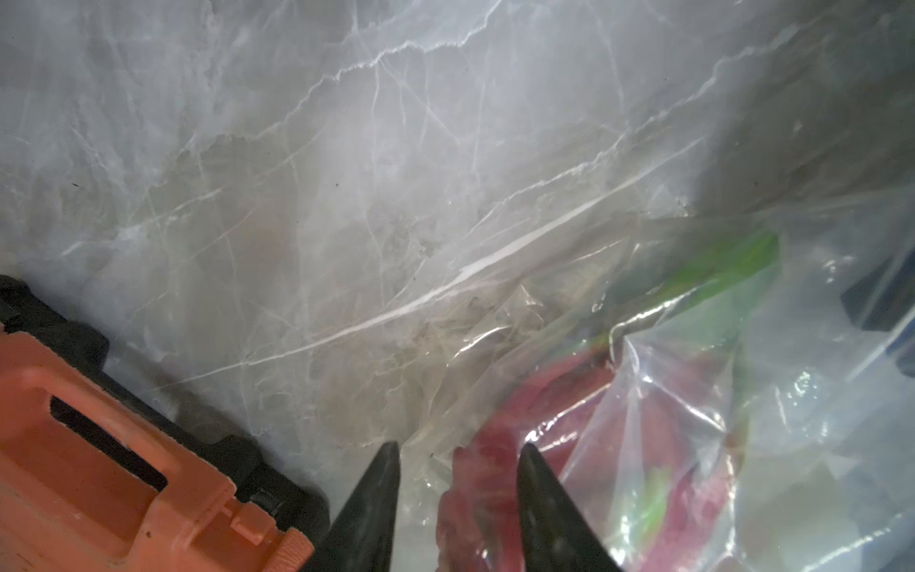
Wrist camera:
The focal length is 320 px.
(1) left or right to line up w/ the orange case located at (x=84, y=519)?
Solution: Left
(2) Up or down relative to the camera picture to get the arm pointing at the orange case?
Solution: Down
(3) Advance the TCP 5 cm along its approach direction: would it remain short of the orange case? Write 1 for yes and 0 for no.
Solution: 0
